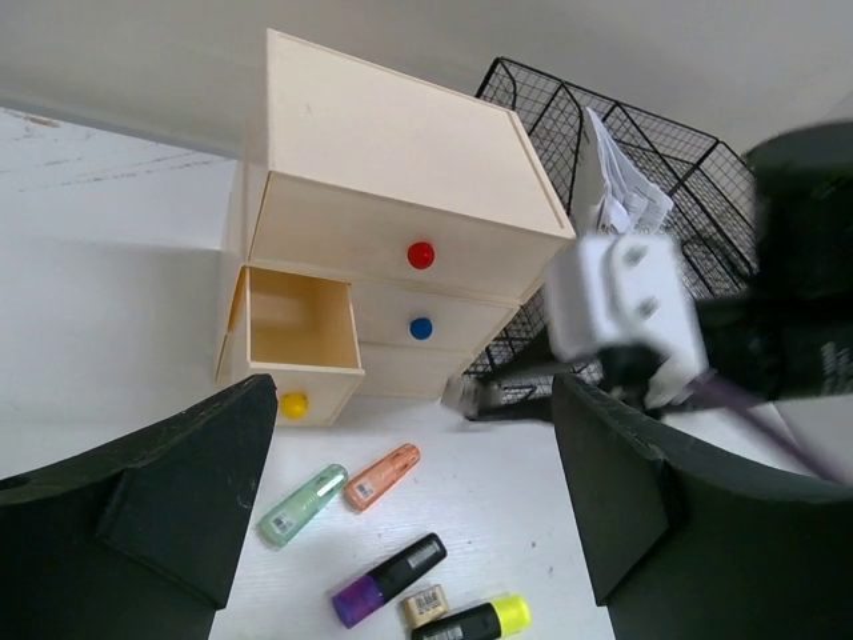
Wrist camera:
### To crop the yellow knob at (295,403) out of the photo while keeping the red knob at (421,254), which edge should you trim from: top or bottom?
bottom

### With image rows numbered from the top starting at zero, is the row number of the yellow knob at (295,403) larger than that of the red knob at (421,254)?
yes

### Poking the yellow knob at (295,403) so it moves toward the image's vertical centre line: right or left side?
left

